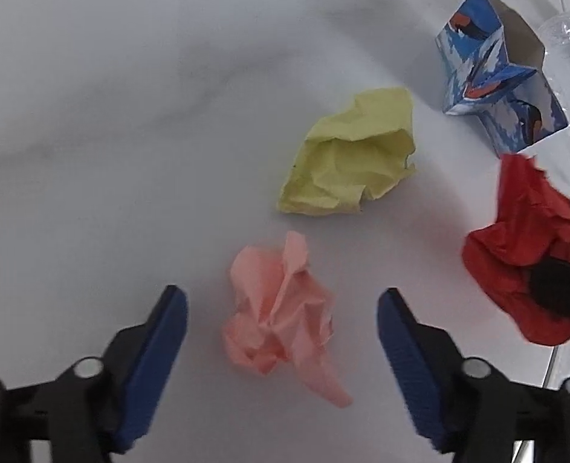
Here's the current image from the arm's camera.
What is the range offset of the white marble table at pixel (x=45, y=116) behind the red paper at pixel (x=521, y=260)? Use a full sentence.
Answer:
Behind the red paper at pixel (x=521, y=260), at a greater camera distance, sits the white marble table at pixel (x=45, y=116), by 21mm.
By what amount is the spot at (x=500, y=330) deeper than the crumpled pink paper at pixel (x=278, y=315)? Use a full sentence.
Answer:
With the crumpled pink paper at pixel (x=278, y=315) set to zero depth, the spot at (x=500, y=330) sits at 43mm.
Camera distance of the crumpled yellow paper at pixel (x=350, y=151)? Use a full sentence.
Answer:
Looking through the camera, the crumpled yellow paper at pixel (x=350, y=151) is about 133mm away.
